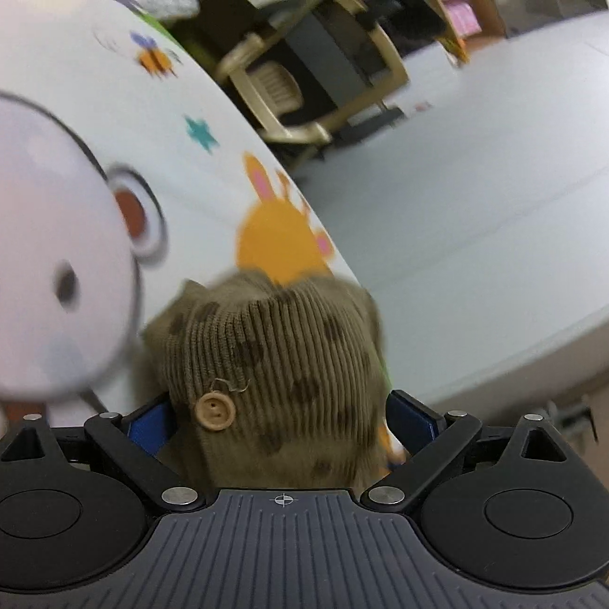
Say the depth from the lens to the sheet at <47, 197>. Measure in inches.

The camera is 6 in from the sheet at <47, 197>.

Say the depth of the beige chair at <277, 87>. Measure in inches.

The camera is 39 in from the beige chair at <277, 87>.

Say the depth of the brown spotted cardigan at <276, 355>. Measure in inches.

The camera is 5 in from the brown spotted cardigan at <276, 355>.

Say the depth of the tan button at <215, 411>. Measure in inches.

The camera is 5 in from the tan button at <215, 411>.

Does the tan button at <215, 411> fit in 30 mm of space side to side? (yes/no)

yes

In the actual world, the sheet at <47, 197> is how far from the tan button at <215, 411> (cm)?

It comes to 14 cm.

